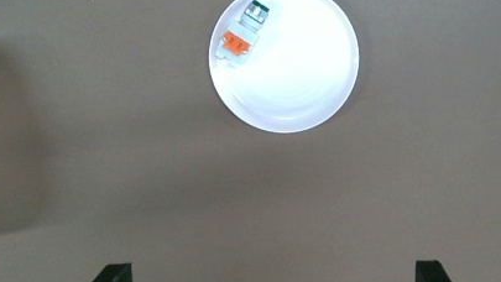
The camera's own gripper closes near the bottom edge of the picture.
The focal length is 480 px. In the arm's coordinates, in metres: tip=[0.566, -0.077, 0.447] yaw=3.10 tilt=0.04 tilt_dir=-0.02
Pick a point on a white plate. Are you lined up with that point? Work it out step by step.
White plate: at (298, 73)
Spot straight below the gripper: (308, 103)
Gap right in the picture ≈ -0.012 m
Gap up in the picture ≈ 0.038 m
Picture right, in the arm's axes = (cos(yaw), sin(yaw)) = (cos(3.10), sin(3.10)) = (-0.999, 0.042)
Picture up, in the arm's axes = (-sin(yaw), cos(yaw)) = (-0.042, -0.999)
Move = gap right × picture right + gap up × picture up = -0.012 × (-0.999, 0.042) + 0.038 × (-0.042, -0.999) = (0.010, -0.038) m
Target = tip + move = (0.566, -0.077) + (0.010, -0.038) = (0.576, -0.115) m
Distance to move = √(0.010² + (-0.038)²) = 0.039 m
Lined up (within 0.02 m)? 0.039 ≥ 0.02, so no
